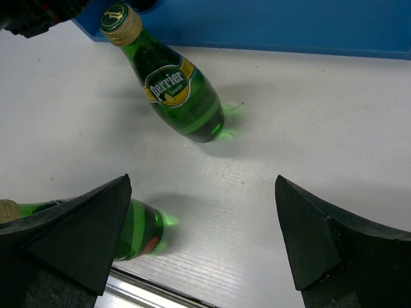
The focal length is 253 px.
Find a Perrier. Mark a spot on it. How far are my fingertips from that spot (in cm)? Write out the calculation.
Where the fingertips would meet: at (202, 184), depth: about 14.9 cm
Perrier: at (175, 90), depth: about 23.0 cm
Forward = object depth - fingertip depth = 23.0 - 14.9 = 8.1 cm
Right of the fingertips: about -2.6 cm
Down from the fingertips: about -7.5 cm
Straight-line distance = sqrt(forward^2 + right^2 + down^2) = sqrt(8.1^2 + (-2.6)^2 + (-7.5)^2) = 11.3 cm
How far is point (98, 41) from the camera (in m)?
0.470
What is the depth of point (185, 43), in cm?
39.1
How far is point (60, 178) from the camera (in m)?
0.400
